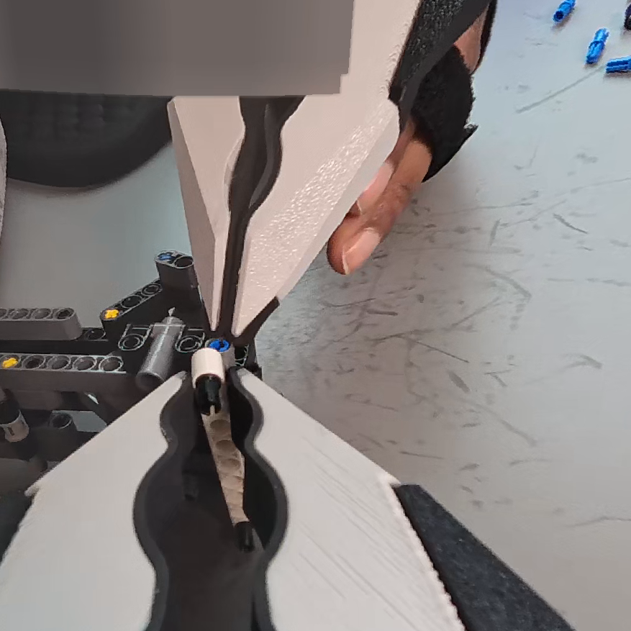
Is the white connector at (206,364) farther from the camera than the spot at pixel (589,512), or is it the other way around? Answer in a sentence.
Depth comparison of the white connector at (206,364) and the spot at pixel (589,512): the farther is the spot at pixel (589,512).
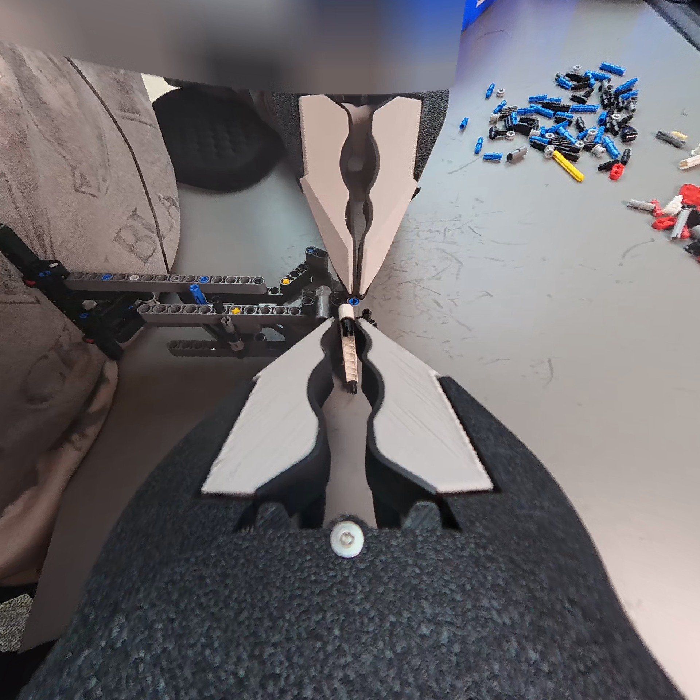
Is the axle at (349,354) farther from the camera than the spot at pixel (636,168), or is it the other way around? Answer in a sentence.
Depth comparison of the axle at (349,354) and the spot at pixel (636,168): the farther is the spot at pixel (636,168).
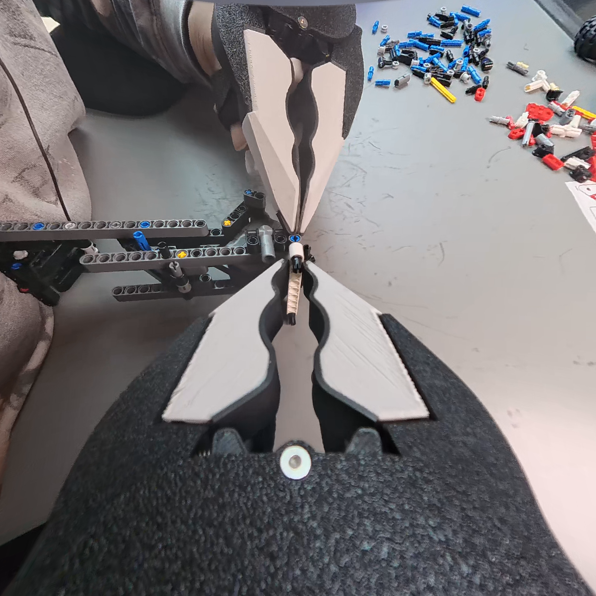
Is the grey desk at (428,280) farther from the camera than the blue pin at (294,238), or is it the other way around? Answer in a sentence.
Depth comparison of the grey desk at (428,280) and the blue pin at (294,238): the farther is the grey desk.
